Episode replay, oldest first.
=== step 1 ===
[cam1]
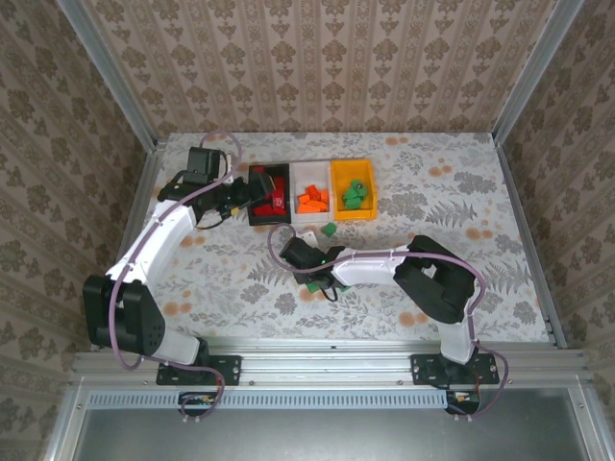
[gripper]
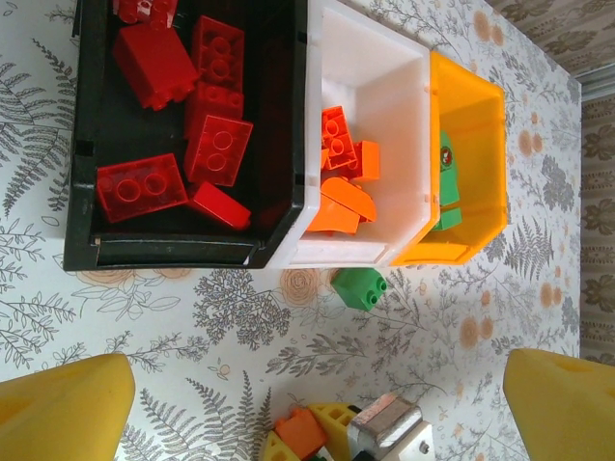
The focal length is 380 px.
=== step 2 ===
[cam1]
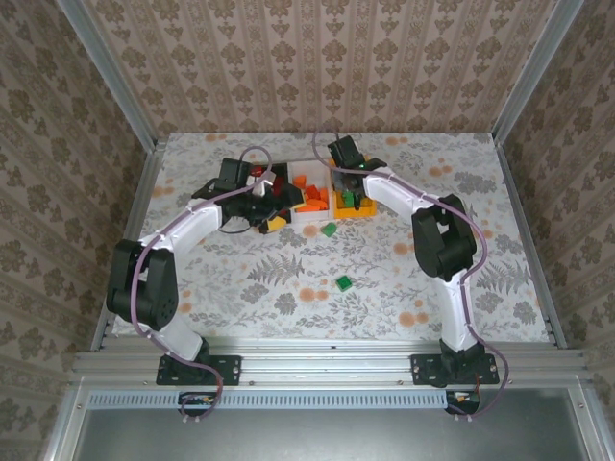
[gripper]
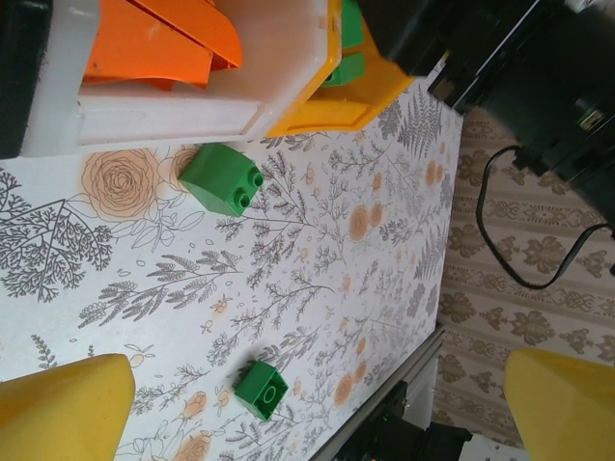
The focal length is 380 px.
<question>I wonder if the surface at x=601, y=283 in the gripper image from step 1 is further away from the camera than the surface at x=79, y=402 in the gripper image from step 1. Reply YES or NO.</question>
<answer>YES</answer>
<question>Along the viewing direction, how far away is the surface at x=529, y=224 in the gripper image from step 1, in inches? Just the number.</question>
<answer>21.9</answer>
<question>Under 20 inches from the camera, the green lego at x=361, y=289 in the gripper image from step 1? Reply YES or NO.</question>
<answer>YES</answer>
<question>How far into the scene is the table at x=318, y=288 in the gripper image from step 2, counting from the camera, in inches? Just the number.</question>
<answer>14.3</answer>
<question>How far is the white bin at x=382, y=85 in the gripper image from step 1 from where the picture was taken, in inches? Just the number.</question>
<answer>13.1</answer>
